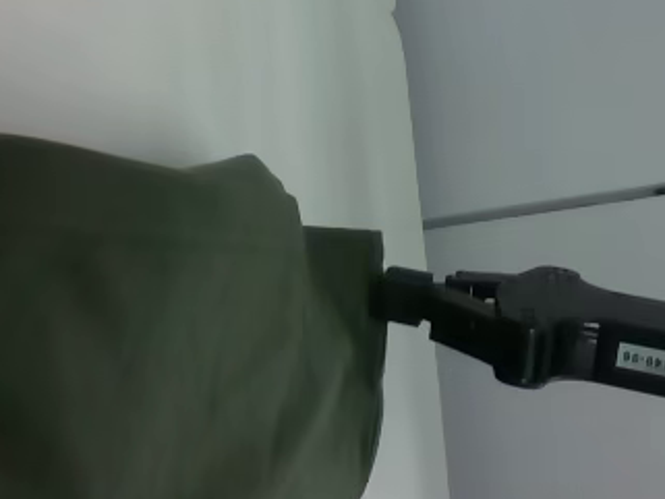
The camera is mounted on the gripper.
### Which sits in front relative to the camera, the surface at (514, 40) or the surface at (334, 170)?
The surface at (334, 170).

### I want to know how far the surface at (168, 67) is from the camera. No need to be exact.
472 mm.

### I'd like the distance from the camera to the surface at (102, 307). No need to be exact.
289 mm.

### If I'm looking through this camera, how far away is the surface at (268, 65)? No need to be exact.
586 mm.

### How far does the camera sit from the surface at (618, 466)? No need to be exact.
830 mm.

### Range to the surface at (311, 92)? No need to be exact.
649 mm.

